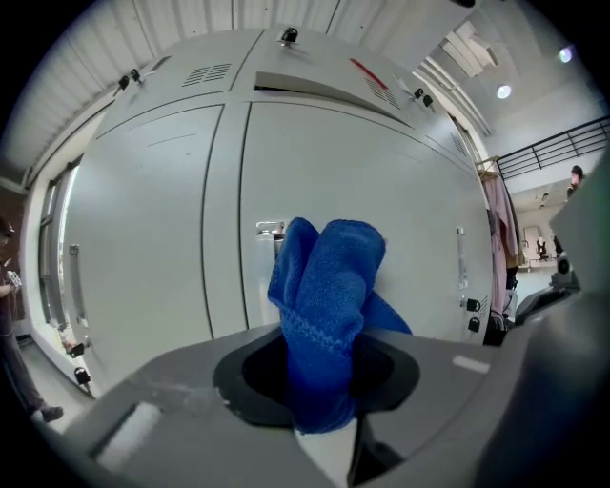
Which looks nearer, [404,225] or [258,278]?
[258,278]

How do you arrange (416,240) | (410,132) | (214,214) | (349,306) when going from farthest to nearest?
(410,132) > (416,240) > (214,214) > (349,306)

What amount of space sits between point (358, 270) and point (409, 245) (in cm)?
9.5

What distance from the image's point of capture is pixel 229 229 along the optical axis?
10.5cm

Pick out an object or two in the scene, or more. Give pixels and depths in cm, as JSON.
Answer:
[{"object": "door", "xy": [392, 191], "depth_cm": 14.3}, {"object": "cloth", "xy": [330, 305], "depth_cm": 7.5}, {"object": "latch plate", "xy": [270, 228], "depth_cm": 11.2}]

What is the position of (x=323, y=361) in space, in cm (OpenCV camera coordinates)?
(0.9, 6.4, 6.7)

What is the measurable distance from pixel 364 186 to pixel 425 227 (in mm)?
100

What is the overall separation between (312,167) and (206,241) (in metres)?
0.11

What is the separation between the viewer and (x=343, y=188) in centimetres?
13.0

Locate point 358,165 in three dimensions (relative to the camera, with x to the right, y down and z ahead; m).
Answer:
(0.054, -0.086, 0.136)

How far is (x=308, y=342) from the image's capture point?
0.229ft

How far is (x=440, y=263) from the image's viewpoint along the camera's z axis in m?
0.16

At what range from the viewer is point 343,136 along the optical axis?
0.445ft

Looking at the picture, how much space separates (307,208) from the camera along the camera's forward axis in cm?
12.0

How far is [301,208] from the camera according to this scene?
4.70 inches

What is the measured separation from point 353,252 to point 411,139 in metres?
0.23

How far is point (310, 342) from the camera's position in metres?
0.07

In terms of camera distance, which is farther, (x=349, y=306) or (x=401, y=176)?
(x=401, y=176)
